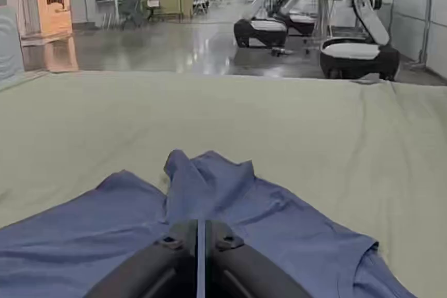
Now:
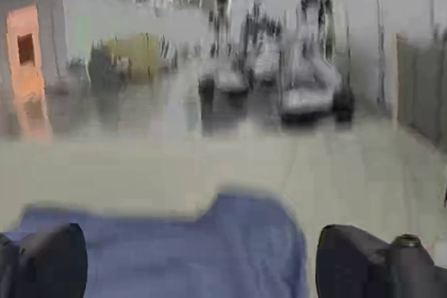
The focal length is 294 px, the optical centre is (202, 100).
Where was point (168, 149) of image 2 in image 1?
[219, 90]
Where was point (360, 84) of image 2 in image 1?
[401, 43]
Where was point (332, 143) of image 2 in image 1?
[402, 100]
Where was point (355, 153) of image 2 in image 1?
[430, 114]
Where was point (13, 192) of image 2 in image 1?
[40, 132]
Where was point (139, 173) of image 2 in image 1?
[191, 115]
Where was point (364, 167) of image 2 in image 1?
[441, 130]
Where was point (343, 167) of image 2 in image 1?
[419, 127]
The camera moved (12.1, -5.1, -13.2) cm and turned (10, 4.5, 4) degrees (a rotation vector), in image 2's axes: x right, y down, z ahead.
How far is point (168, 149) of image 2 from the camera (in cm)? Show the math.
In image 1: (219, 90)
Lens distortion: small
With the camera's turn undone = (219, 90) rotated by (-10, -4.5, -4) degrees = (197, 141)
Shift in x = 197 − 168 = 29 px
Pixels from centre = 197 − 202 = -5 px
Depth = (focal length × move right − pixels from centre × move ahead) ÷ shift = (294 × 12.1 − (-5) × (-13.2)) ÷ 29 = (3557.4 − 66) ÷ 29 = 3491.4 ÷ 29 = 120.4 cm
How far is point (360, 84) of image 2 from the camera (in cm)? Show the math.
In image 1: (401, 43)
Lens distortion: too large to triangulate
Depth by eye ≈ 340.8 cm
